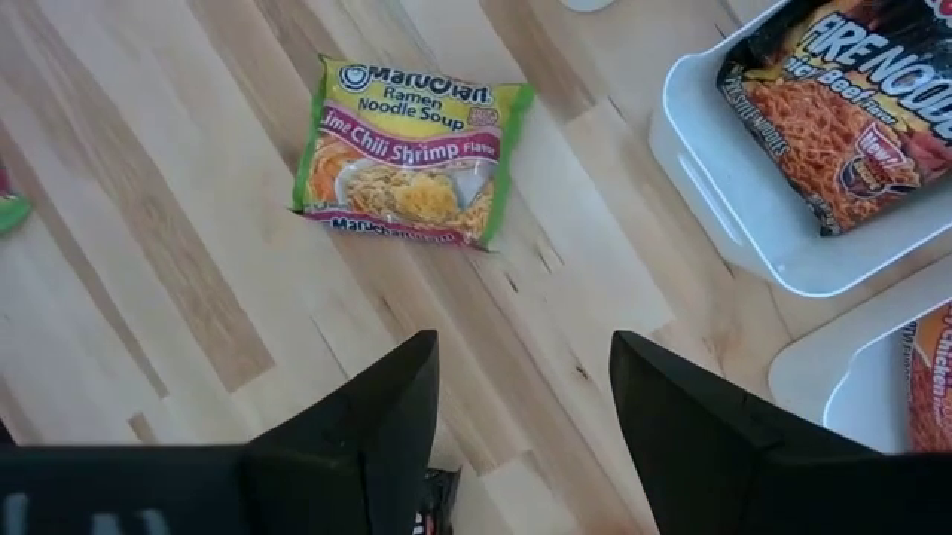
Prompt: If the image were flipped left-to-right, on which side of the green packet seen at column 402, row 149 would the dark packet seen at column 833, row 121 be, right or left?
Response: left

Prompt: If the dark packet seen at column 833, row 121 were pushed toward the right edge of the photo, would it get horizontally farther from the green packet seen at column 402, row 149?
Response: yes

